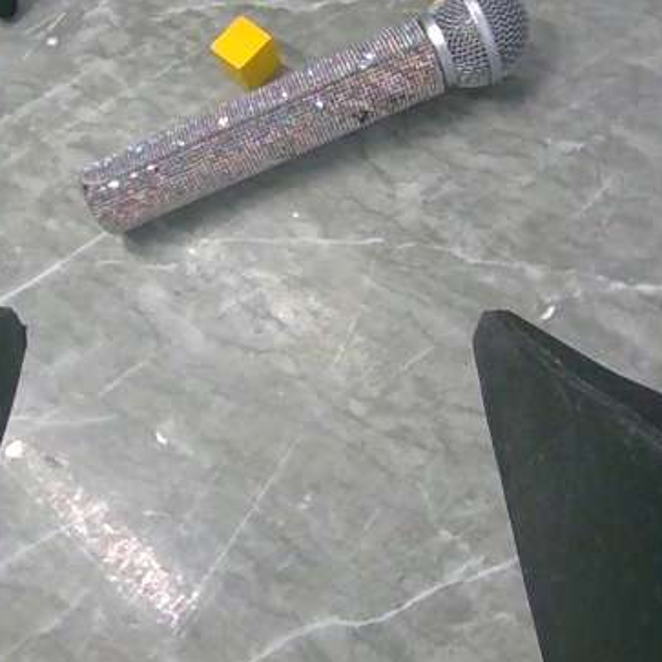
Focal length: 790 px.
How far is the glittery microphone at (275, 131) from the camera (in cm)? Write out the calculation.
Real span ≈ 22.7 cm
Edge pixels: (97, 218), (523, 12)
Span in pixels = √((523 − 97)² + (218 − 12)²) = 473 px
Distance = focal length × real span ÷ span in pixels = 790 × 22.7 ÷ 473 = 37.9 cm
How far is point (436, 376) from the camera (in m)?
0.35
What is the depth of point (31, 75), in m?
0.48
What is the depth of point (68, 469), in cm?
38.1
